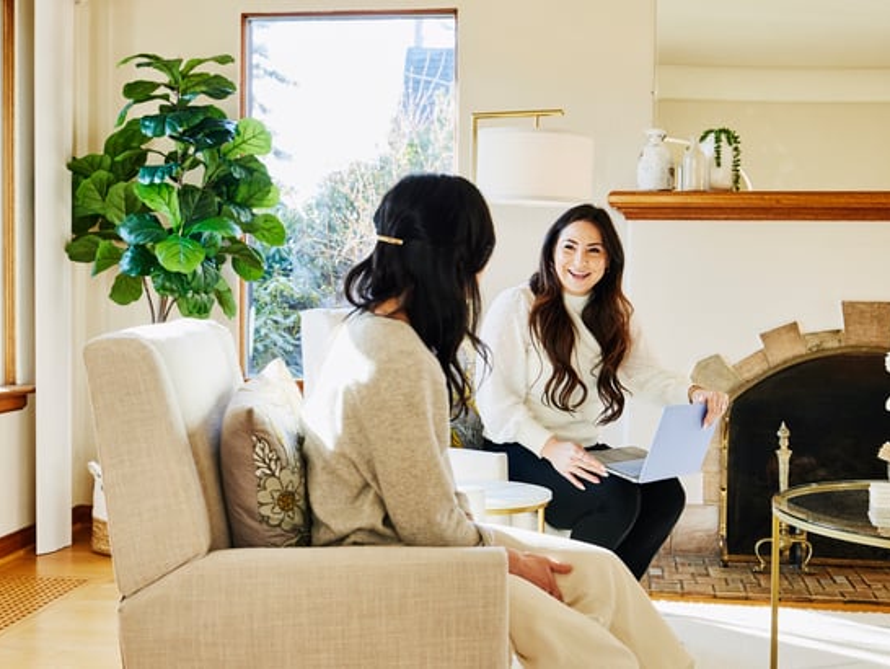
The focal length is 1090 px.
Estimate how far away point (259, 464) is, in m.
1.791
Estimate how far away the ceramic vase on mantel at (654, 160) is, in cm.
414.1
